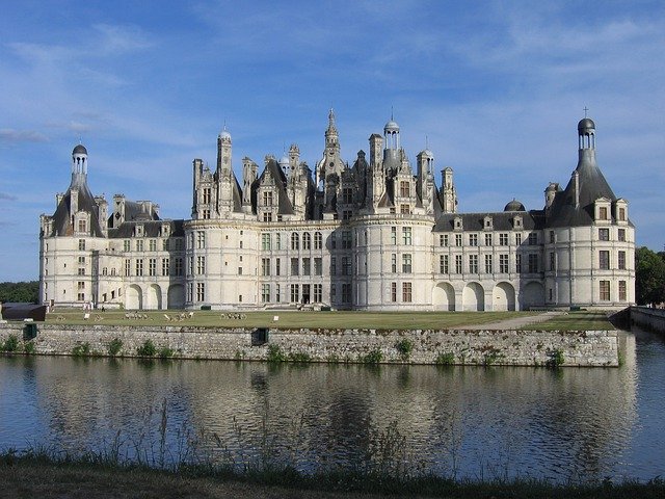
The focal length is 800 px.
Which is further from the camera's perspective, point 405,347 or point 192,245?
point 192,245

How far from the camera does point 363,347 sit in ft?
130

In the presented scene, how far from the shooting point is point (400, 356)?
38.9 metres

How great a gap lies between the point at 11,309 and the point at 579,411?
41460 mm

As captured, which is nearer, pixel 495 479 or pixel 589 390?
pixel 495 479

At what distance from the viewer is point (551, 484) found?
52.6ft

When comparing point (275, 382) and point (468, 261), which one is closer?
point (275, 382)

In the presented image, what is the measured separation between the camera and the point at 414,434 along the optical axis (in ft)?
75.9

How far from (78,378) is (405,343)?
1527cm

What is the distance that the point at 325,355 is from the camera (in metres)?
39.9

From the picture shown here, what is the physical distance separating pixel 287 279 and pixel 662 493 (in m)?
65.9

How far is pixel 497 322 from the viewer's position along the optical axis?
46938 millimetres

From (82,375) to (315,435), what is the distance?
16.8m

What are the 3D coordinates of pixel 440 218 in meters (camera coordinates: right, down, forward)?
(10.56, -3.01, 78.38)

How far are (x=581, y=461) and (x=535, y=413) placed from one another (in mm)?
5916

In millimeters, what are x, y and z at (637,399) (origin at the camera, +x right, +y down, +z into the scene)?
(10992, 5412, 28781)

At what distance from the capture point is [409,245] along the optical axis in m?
72.8

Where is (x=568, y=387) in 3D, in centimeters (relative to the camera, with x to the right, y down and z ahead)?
(930, 542, 3142)

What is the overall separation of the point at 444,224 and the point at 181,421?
55430 millimetres

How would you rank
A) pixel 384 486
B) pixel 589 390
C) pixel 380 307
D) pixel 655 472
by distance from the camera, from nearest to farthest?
1. pixel 384 486
2. pixel 655 472
3. pixel 589 390
4. pixel 380 307

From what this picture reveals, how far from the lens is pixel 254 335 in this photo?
41406 millimetres

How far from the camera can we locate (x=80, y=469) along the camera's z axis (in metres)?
15.9

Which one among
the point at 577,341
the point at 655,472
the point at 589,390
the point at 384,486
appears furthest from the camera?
the point at 577,341
